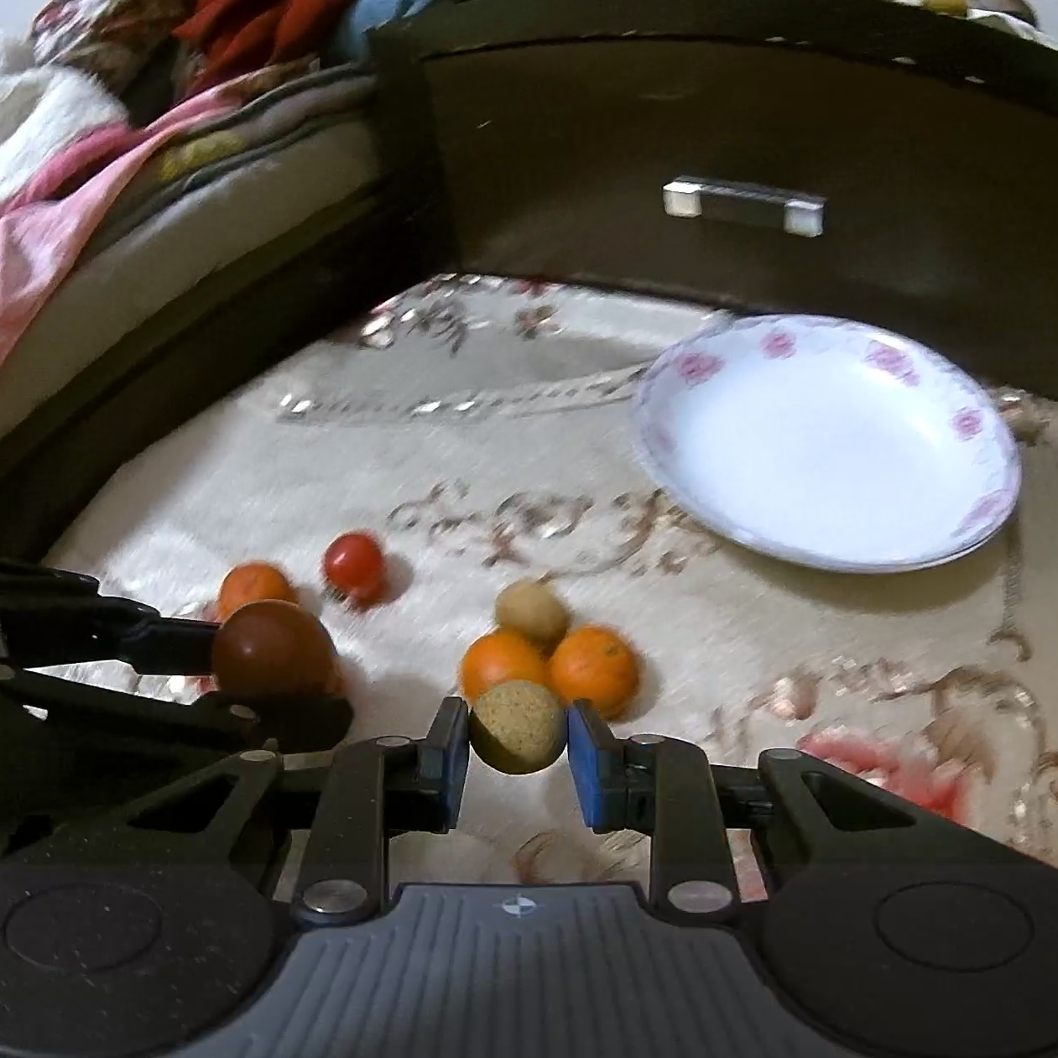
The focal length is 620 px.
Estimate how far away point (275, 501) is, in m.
0.308
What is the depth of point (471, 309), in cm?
40.7
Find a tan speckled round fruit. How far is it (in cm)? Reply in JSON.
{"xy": [517, 726], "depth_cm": 13.2}
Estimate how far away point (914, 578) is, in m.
0.216
